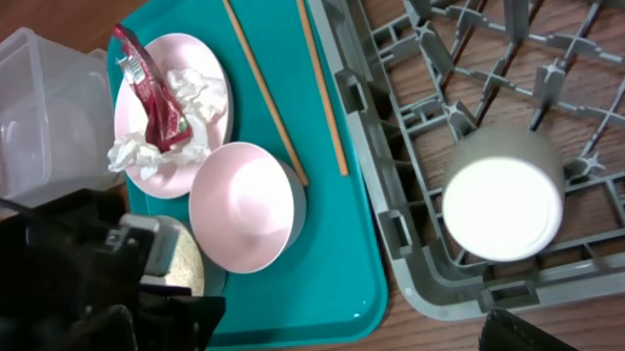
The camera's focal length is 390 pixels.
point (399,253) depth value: 24.1 cm
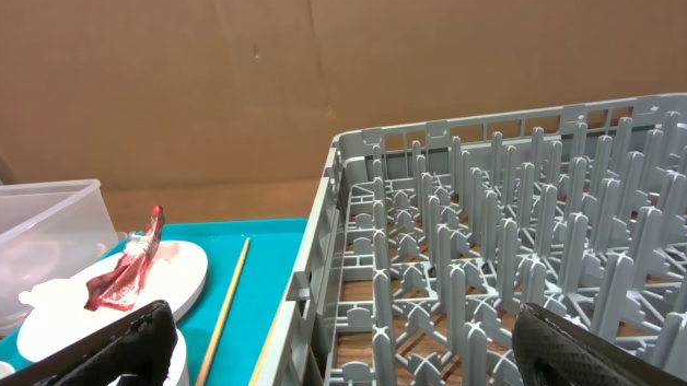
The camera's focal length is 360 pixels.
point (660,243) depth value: 33.6 cm
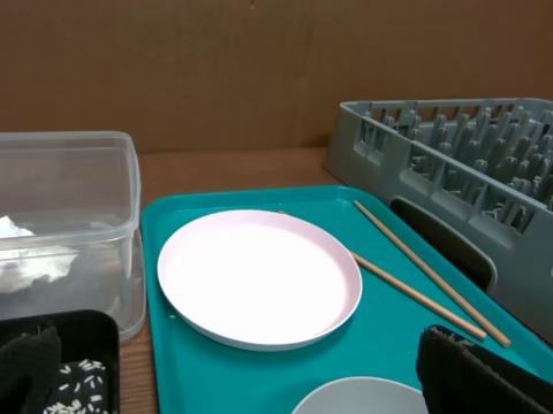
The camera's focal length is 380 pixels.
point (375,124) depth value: 51.8 cm
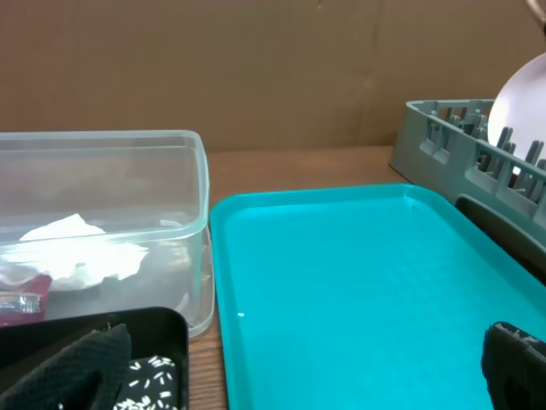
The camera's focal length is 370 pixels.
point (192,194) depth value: 39.9 cm
